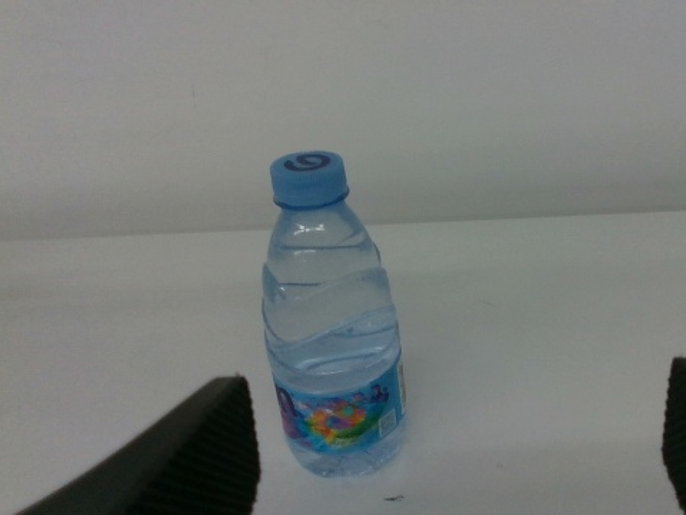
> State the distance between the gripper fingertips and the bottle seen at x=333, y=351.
181 mm
